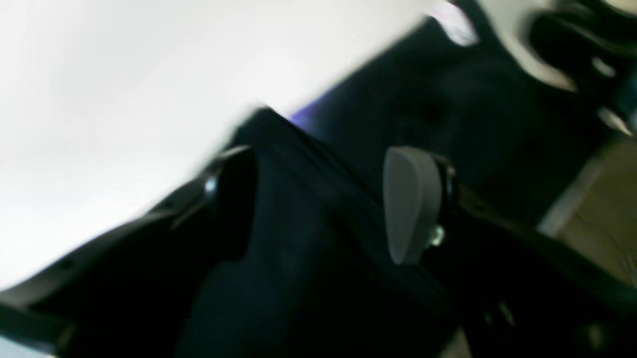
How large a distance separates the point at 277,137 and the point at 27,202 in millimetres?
169

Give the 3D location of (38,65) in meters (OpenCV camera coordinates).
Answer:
(-0.216, -0.088, 0.200)

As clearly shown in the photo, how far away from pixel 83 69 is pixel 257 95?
13.2 centimetres

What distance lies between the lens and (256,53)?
232 mm

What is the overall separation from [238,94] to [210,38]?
61 millimetres

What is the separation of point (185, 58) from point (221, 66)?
2.9 cm

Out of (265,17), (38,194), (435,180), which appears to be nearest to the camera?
(435,180)

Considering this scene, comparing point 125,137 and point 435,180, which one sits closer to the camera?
point 435,180

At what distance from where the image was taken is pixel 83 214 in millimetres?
176

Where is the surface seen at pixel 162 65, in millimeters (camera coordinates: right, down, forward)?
(-130, -94, 217)

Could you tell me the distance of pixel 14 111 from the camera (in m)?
0.188

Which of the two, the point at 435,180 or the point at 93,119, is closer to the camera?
the point at 435,180

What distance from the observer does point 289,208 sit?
0.614ft

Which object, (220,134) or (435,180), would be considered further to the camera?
(220,134)

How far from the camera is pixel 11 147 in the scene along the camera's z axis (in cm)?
18.3

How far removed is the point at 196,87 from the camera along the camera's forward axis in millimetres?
216

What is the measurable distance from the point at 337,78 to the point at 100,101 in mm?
185

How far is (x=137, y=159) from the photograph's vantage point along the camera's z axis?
0.192 metres

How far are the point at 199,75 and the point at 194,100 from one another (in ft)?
0.079

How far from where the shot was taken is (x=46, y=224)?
17.1 cm

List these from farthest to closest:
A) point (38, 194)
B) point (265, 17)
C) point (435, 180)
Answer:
point (265, 17) > point (38, 194) > point (435, 180)

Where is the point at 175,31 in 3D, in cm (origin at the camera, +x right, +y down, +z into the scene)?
(-12.6, -12.8, 22.7)

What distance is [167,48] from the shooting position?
0.222 meters
